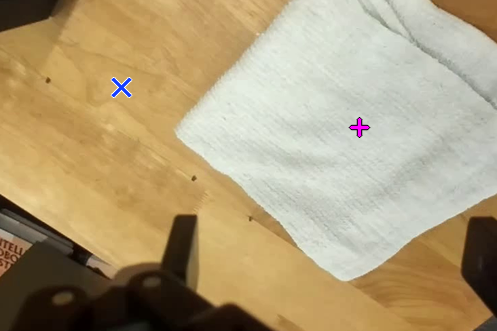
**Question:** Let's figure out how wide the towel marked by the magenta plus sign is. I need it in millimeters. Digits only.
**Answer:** 221

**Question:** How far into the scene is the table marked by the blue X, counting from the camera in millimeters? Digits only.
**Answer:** 440

